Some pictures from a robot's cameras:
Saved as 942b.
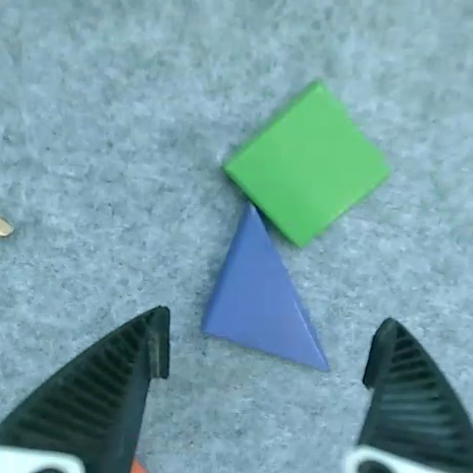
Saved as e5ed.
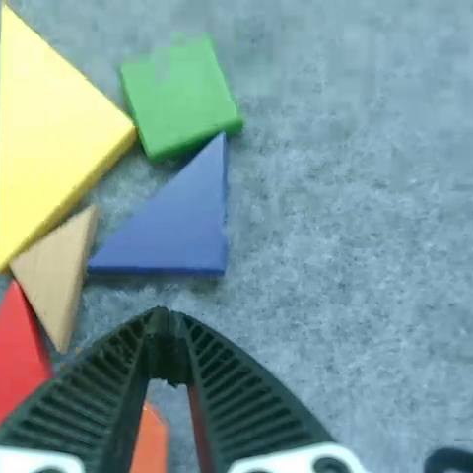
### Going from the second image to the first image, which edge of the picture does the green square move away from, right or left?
left

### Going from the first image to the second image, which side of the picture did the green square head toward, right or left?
left

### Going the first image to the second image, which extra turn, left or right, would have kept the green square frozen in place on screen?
left

